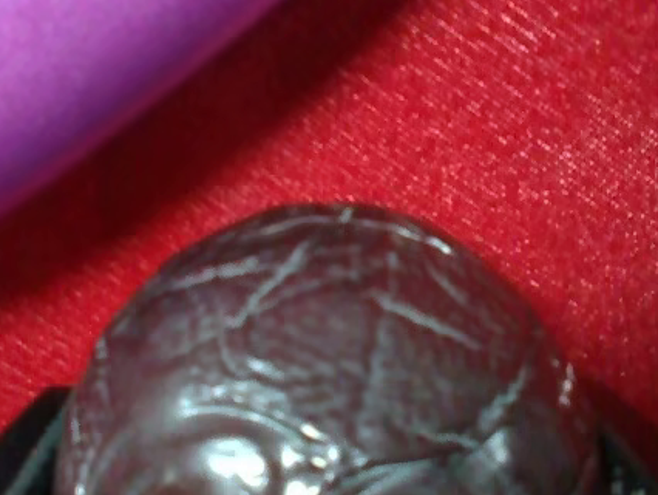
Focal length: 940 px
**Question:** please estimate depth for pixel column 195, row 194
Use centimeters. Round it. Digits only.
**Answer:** 14

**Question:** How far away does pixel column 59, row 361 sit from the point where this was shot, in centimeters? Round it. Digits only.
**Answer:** 15

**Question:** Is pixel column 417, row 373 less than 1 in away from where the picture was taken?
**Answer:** no

